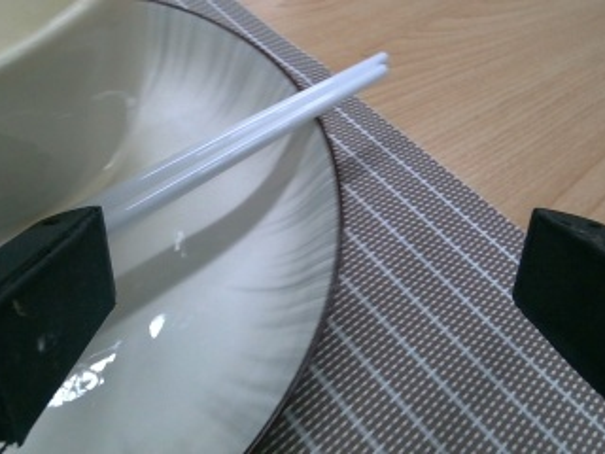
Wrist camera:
1. What's the straight distance from the sticks near [265, 127] over to the point at [456, 403]?
[A] 2.2 inches [B] 3.7 inches
B
2. Find the depth of the sticks near [265, 127].
[A] 4.9 inches [B] 7.8 inches [C] 3.1 inches [D] 12.4 inches
A
3. is the camera less than 6.4 inches away from the point at [490, 313]
[A] Yes [B] No
A
4. Measure how far the point at [51, 205] and the point at [490, 313] are from each other.
[A] 1.6 inches [B] 4.8 inches [C] 2.7 inches
B
5. The point at [74, 40] — depth?
[A] 0.6 inches [B] 1.0 inches [C] 1.6 inches [D] 2.7 inches
D
